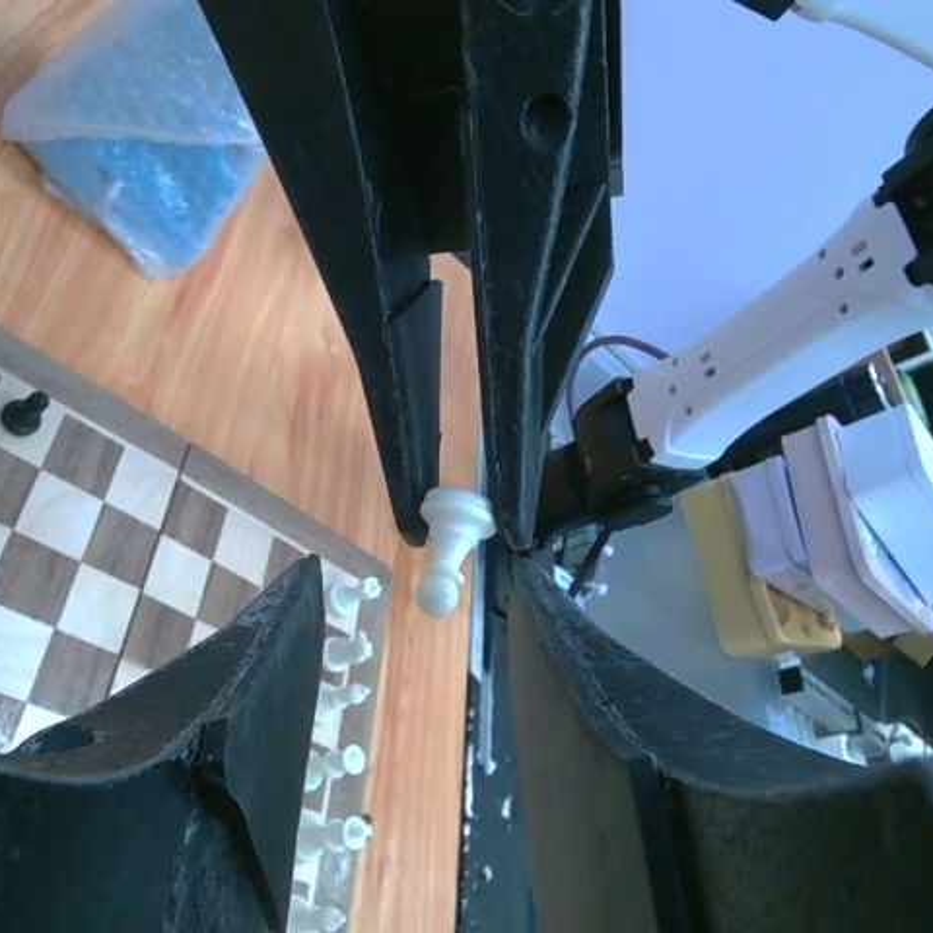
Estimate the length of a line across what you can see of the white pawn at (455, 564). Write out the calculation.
Real size ≈ 2.3 cm
Opposite edges: (453, 608), (459, 490)
Size in pixels = √((459 − 453)² + (608 − 490)²) = 118 px
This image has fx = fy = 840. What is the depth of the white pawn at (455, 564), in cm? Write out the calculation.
Depth = focal length × real size ÷ size in pixels = 840 × 2.3 ÷ 118 = 16.4 cm
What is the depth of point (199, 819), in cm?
6.3
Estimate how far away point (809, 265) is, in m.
0.45
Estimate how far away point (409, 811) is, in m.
0.46
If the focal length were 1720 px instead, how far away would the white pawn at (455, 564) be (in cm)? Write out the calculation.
Depth = focal length × real size ÷ size in pixels = 1720 × 2.3 ÷ 118 = 33.5 cm
